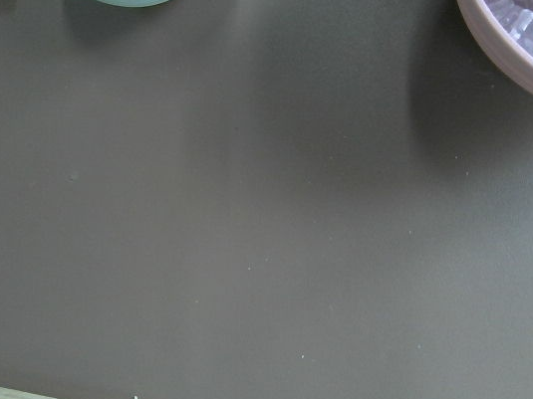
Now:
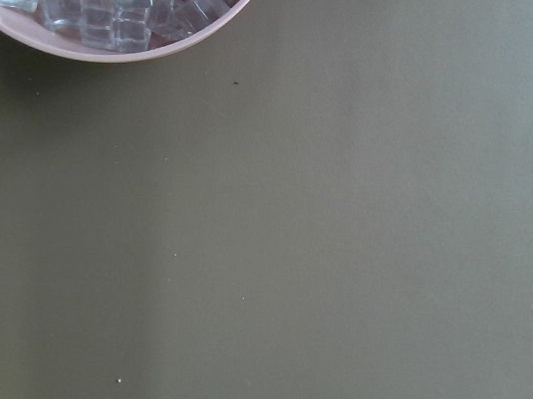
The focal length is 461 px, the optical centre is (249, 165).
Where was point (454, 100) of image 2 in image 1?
out of view
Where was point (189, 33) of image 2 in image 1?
out of view
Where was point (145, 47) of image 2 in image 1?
out of view
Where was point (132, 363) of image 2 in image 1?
out of view
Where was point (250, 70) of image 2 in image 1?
out of view
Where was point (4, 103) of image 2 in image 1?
[427, 186]
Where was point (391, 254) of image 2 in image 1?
out of view
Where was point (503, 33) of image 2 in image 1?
out of view
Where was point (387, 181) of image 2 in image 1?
out of view
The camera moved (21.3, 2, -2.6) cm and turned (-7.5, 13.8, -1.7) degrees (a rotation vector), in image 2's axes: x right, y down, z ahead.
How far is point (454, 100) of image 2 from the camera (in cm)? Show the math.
In image 1: out of view, so can't triangulate
Depth ≈ 33.7 cm
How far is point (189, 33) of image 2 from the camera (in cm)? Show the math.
In image 1: out of view, so can't triangulate
Depth ≈ 26.3 cm
